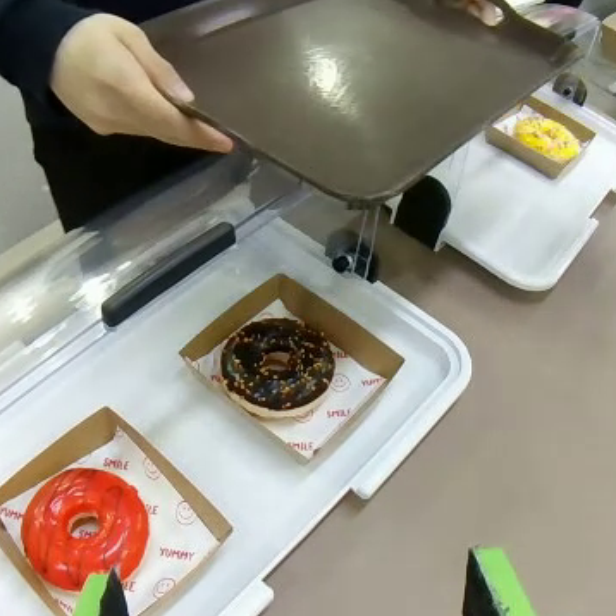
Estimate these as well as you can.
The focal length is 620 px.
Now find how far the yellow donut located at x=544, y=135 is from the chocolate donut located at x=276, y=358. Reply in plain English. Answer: Straight-line distance, the chocolate donut located at x=276, y=358 to the yellow donut located at x=544, y=135: 52.4 cm.
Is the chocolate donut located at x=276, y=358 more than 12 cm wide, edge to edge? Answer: No
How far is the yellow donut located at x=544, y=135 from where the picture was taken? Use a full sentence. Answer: Seen from the camera, the yellow donut located at x=544, y=135 lies at a depth of 73.5 cm.
